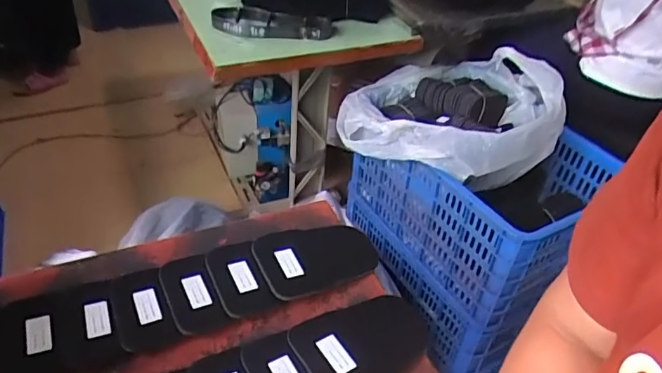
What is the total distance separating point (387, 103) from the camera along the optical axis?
135.3 cm

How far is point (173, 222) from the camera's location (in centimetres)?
136.7

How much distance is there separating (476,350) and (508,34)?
79.6 cm

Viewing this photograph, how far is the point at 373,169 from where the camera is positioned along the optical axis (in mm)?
1377

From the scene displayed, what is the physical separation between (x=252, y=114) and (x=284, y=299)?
1.10 metres

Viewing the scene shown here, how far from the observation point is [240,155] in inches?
65.14

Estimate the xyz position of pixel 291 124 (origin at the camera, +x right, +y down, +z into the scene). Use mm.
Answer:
(-121, -187, 1582)

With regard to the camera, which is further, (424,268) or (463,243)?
(424,268)

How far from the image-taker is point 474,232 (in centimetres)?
109.5

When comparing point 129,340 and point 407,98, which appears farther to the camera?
point 407,98

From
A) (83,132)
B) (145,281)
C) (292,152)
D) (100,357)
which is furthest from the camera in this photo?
(83,132)

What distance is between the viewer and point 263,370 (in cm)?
47.9

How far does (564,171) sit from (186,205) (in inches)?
37.78

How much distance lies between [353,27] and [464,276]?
0.63m

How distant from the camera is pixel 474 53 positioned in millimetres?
1361

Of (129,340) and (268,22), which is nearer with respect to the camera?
(129,340)

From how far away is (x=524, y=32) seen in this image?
53.82 inches

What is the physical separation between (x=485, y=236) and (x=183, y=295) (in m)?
0.70

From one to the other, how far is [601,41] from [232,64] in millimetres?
892

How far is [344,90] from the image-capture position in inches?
64.46

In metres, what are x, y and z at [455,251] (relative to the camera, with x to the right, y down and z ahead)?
(0.281, 0.147, 1.174)

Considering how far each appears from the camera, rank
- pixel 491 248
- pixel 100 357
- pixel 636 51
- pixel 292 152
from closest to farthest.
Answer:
pixel 100 357, pixel 491 248, pixel 636 51, pixel 292 152

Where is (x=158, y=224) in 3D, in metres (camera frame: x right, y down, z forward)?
(-0.448, 0.098, 1.347)
